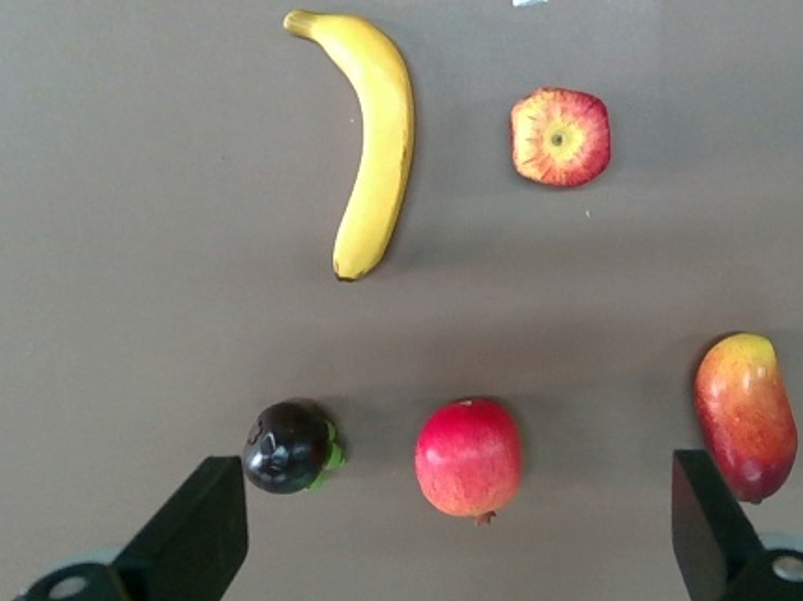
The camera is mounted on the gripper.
distance gripper fingertips→the apple @ [560, 137]? -> around 12.2in
I'm aiming for the banana @ [369, 141]: left or right from here? -> left
how far is the banana @ [369, 141] in front of gripper along the direction its pointing -> around 13.1in
Gripper frame: the banana @ [369, 141]'s up/down offset from the tool axis? -> 2.7in up
